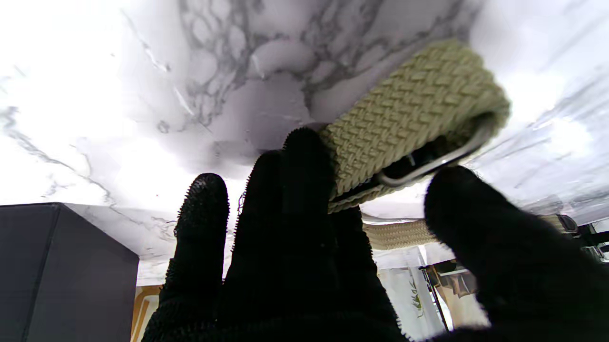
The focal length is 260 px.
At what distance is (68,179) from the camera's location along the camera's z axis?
13.0 cm

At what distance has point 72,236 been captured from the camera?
159 mm

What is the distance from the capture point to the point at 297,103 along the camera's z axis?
0.363ft

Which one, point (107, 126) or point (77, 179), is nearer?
point (107, 126)

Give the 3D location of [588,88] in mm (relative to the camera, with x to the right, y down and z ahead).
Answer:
(154, -46, 134)

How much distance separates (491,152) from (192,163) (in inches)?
7.90

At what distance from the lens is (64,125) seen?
3.93 inches

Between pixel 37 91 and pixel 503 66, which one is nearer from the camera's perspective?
pixel 37 91

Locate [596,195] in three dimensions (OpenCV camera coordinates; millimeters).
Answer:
(444, 32, 378)

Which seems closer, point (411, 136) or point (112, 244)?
point (411, 136)

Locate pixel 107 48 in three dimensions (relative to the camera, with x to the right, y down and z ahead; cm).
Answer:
(-5.7, -3.8, 7.7)

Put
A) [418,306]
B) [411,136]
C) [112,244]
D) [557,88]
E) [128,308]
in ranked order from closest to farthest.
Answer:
1. [411,136]
2. [557,88]
3. [112,244]
4. [128,308]
5. [418,306]

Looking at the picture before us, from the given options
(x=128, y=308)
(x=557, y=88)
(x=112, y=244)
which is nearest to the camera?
(x=557, y=88)

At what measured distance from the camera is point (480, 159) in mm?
192

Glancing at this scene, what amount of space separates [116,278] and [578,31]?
320 millimetres

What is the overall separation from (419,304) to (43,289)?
1.459m

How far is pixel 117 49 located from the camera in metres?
0.077

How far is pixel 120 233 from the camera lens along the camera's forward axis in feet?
0.676

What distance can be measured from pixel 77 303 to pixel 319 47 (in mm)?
204

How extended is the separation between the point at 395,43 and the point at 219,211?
0.321ft

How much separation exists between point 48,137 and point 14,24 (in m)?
0.051

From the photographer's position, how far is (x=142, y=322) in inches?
19.49

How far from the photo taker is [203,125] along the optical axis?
0.113 meters
